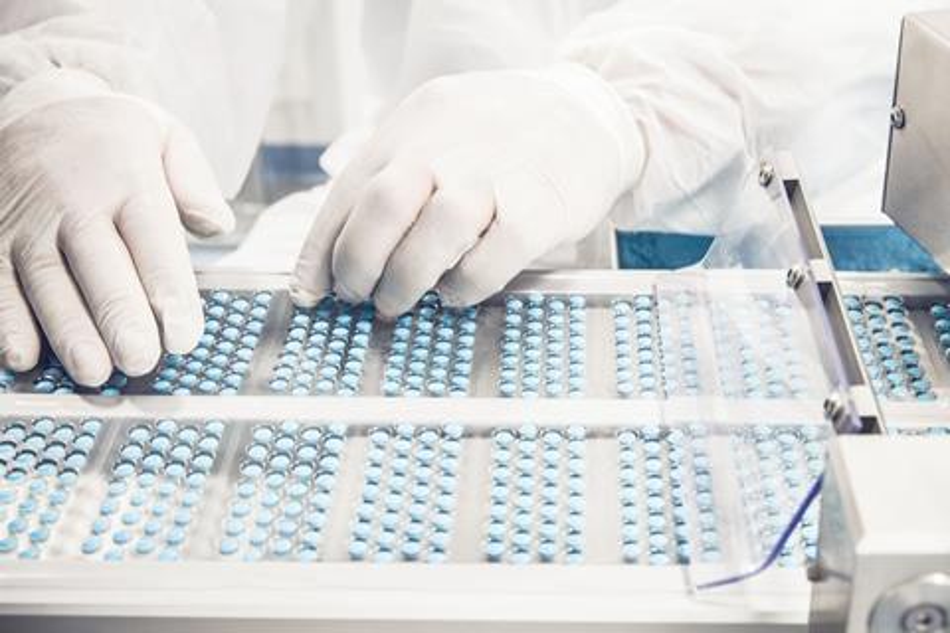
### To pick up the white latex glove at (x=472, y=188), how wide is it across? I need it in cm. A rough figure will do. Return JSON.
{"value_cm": 8}

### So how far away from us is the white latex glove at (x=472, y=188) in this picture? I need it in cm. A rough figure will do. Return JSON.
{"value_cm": 74}

